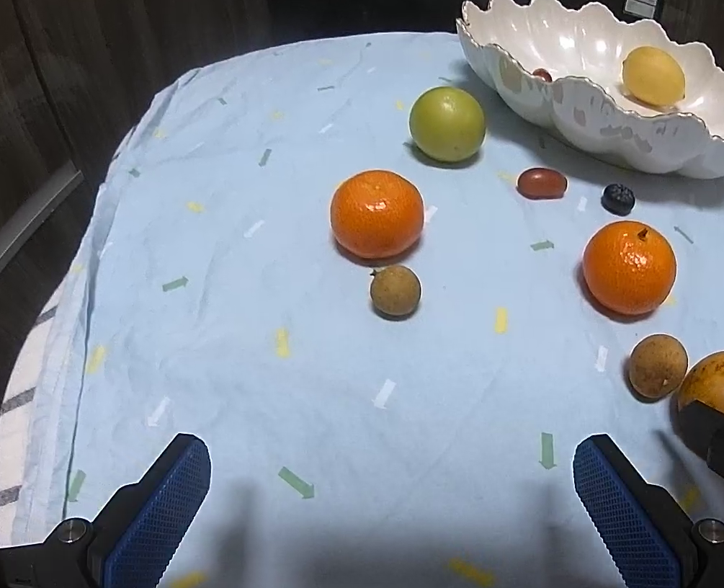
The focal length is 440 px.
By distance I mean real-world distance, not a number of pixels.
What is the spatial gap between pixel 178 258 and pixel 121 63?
411 mm

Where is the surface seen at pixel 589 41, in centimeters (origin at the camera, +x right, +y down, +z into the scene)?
(22.9, -26.5, 35.9)

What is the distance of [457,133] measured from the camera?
0.815ft

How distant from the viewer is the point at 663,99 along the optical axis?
29.9 cm

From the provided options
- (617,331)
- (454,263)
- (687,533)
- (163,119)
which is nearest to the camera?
(687,533)

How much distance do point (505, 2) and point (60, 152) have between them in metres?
0.508

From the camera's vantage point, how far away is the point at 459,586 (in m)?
0.121

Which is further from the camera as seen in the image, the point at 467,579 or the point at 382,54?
the point at 382,54

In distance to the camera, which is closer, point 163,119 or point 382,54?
point 163,119

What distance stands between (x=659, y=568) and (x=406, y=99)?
13.63 inches

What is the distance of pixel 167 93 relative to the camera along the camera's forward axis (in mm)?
360

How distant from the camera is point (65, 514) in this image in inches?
5.45

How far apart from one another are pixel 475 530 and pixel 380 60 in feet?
1.314

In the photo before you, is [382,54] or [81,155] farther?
[81,155]

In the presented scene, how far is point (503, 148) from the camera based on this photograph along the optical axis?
281 mm

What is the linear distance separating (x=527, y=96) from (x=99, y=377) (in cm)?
29.1

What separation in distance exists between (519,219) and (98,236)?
0.253 metres

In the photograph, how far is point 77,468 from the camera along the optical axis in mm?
153

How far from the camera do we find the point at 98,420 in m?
0.168

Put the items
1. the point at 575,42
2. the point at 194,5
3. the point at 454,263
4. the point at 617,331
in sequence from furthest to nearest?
the point at 194,5 > the point at 575,42 > the point at 454,263 > the point at 617,331

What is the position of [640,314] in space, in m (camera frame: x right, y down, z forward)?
(0.137, 0.009, 0.187)

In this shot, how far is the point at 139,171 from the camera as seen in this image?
0.912ft

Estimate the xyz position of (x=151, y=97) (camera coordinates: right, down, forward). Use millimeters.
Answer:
(-295, -273, 523)
